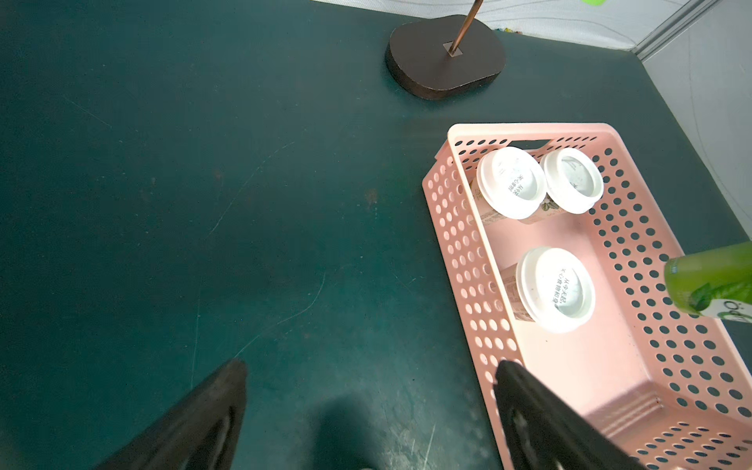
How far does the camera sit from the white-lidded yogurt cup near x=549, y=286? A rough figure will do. About 23cm
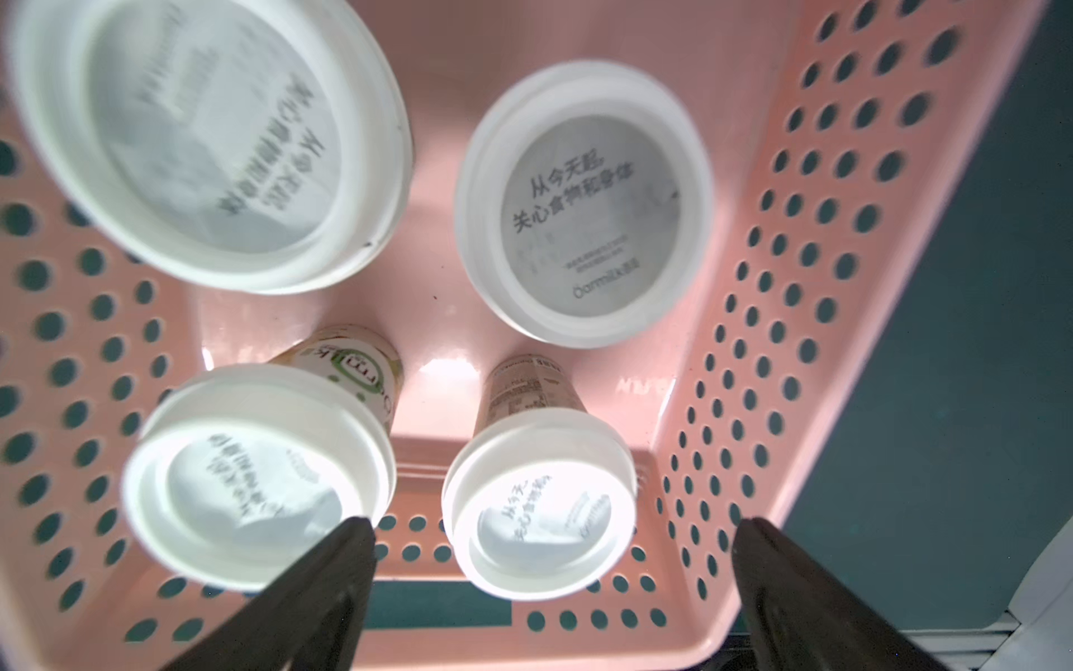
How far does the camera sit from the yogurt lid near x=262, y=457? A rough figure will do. About 12cm
